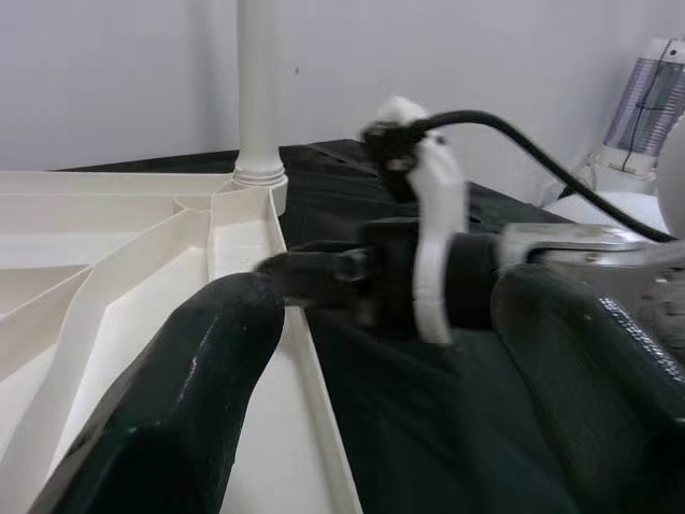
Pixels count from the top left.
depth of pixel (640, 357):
6.2 centimeters
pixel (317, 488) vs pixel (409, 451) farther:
pixel (409, 451)
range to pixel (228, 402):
6.9 centimeters
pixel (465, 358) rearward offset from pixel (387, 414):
4.1 centimeters
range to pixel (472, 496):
18.1 centimeters
